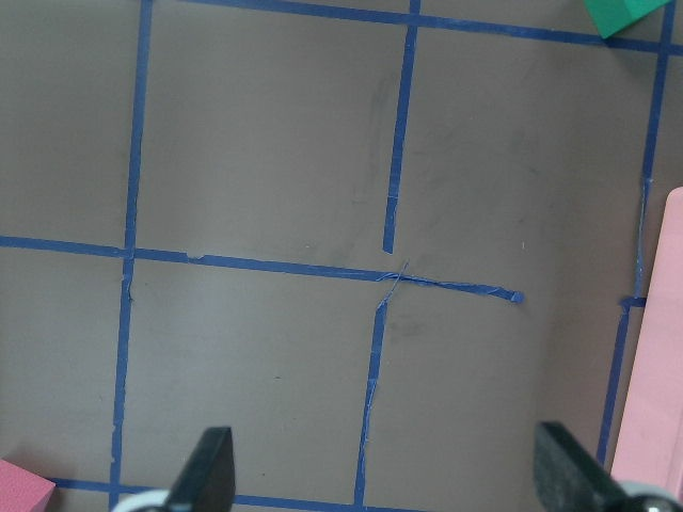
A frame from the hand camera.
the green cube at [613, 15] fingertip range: 43.5 cm
